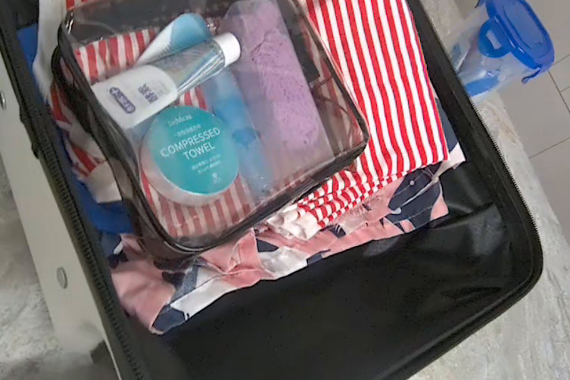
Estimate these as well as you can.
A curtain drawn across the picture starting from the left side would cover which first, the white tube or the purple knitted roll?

the white tube

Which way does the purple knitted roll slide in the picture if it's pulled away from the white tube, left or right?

right

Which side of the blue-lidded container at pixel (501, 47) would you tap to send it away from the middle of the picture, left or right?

left

